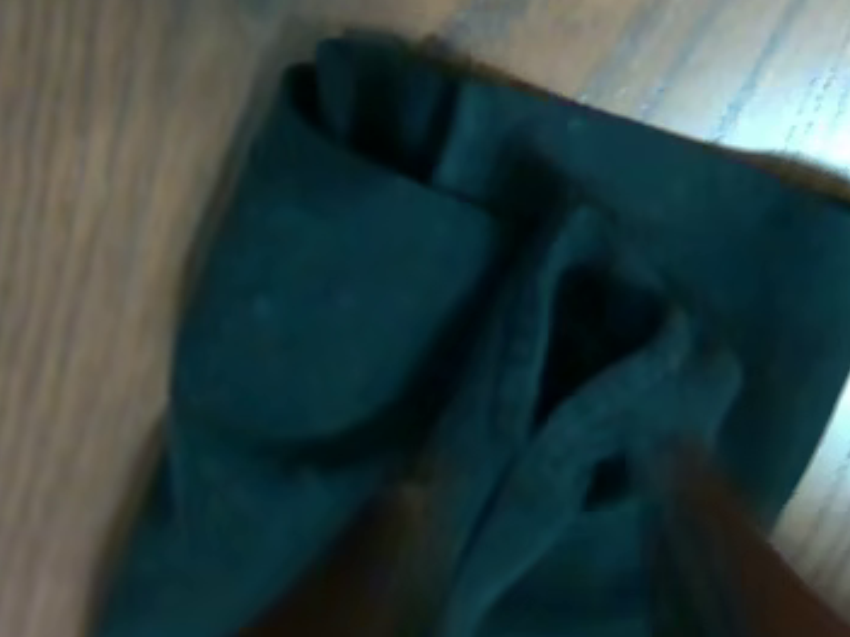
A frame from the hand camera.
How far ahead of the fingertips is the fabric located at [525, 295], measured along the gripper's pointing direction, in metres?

approx. 0.069 m

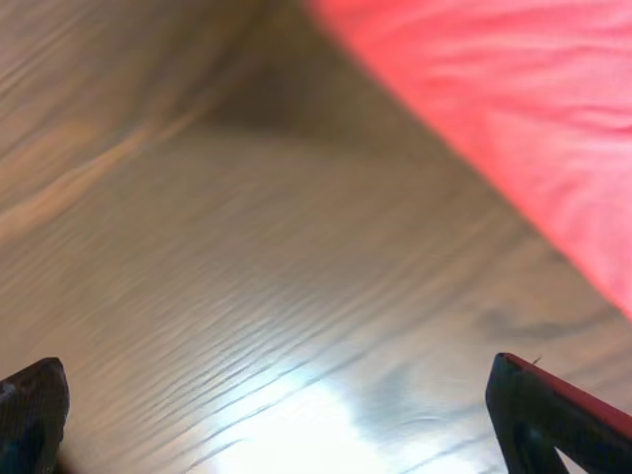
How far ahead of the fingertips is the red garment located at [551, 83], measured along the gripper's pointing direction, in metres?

approx. 0.166 m

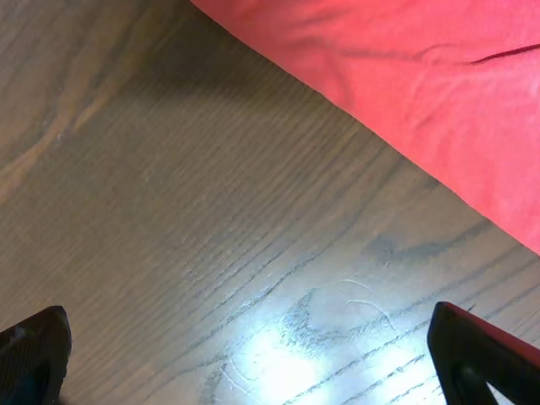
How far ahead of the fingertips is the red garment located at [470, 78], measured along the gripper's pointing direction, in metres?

approx. 0.150 m

